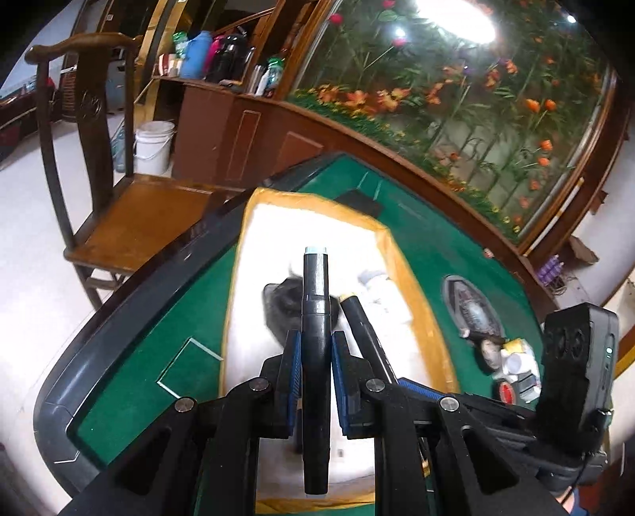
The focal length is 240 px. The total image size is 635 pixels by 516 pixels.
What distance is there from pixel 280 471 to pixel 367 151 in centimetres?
135.8

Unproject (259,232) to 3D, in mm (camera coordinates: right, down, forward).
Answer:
(-58, -44, 254)

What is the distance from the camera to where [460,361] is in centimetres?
26.8

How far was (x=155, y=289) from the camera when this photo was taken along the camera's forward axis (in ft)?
0.552

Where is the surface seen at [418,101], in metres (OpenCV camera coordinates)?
(0.555, -0.918, 0.967)

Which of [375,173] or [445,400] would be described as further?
[375,173]

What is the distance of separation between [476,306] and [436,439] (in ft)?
1.399

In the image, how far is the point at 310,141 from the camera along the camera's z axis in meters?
1.227

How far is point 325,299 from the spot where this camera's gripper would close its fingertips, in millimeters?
23

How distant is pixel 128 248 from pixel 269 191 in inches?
17.51

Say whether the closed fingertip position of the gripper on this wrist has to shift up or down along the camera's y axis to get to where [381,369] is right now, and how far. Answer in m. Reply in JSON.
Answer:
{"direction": "down", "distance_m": 0.027}

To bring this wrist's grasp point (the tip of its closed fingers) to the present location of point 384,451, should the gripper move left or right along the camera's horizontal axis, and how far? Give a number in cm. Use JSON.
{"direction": "right", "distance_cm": 1.9}

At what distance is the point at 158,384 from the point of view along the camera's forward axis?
13.0 centimetres

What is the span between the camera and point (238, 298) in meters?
0.193

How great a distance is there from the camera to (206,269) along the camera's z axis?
209 mm

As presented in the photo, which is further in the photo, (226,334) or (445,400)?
(226,334)

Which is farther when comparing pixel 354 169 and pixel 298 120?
pixel 298 120

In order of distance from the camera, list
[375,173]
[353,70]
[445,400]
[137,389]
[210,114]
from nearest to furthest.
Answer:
1. [445,400]
2. [137,389]
3. [375,173]
4. [353,70]
5. [210,114]

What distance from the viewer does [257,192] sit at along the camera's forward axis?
0.251 m

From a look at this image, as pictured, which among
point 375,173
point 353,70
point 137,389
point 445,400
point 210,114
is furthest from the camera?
point 210,114

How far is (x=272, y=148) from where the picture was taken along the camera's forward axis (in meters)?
1.308

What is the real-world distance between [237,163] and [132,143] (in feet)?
2.912

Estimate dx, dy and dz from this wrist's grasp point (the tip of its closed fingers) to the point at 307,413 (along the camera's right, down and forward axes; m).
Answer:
(-0.003, 0.031, -0.029)

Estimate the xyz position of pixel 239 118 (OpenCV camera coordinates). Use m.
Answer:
(-0.420, -0.884, 1.137)

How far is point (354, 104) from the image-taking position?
42.22 inches

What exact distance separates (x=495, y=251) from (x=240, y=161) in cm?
171.9

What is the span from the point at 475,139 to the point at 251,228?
1424 millimetres
